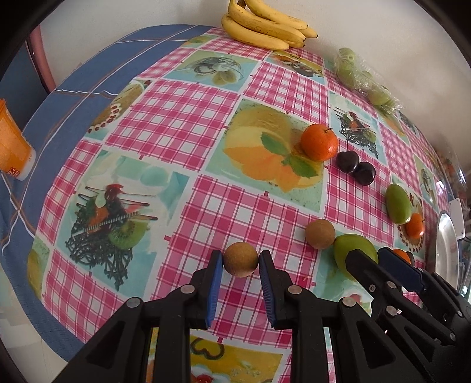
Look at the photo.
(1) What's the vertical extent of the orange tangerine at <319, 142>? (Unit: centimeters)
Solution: Its top is 3.2 centimeters up.
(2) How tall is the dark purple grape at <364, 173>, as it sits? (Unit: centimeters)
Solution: Its top is 2.4 centimeters up.
